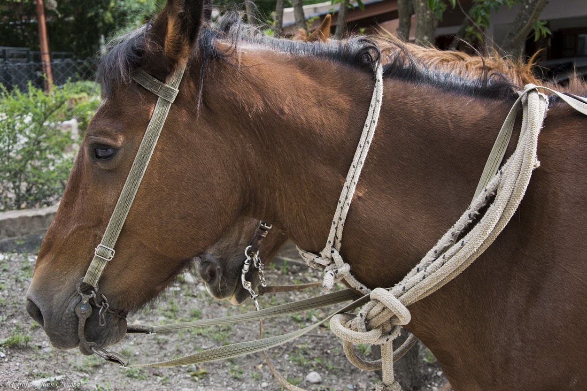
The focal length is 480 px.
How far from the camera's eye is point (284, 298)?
15.3 feet

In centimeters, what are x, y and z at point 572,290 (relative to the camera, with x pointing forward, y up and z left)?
(143, -28, -82)

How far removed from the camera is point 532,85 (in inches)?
59.4

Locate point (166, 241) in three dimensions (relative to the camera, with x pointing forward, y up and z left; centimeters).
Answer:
(162, -16, 42)

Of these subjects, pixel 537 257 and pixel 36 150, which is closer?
pixel 537 257

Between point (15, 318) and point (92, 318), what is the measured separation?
2.71m

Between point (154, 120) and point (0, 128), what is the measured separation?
458 cm

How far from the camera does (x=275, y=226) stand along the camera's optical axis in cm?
178

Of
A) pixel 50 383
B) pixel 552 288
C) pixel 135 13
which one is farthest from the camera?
pixel 50 383

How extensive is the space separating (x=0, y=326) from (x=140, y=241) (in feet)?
9.41

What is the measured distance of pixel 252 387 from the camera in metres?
3.49

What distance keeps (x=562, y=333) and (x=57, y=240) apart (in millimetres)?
1650

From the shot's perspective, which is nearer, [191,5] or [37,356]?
[191,5]

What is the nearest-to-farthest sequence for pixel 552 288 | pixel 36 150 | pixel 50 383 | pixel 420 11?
pixel 552 288 < pixel 50 383 < pixel 420 11 < pixel 36 150

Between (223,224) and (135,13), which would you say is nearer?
(223,224)

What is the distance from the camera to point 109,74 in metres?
1.65

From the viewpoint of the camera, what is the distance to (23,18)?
704 inches

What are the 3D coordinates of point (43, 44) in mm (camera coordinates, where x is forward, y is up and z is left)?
(13391, 4168, 6914)

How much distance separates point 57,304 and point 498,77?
1725 millimetres

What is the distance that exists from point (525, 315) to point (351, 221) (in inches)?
23.4

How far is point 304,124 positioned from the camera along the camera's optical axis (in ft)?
5.16

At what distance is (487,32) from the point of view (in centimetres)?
638

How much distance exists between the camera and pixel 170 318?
4199 mm
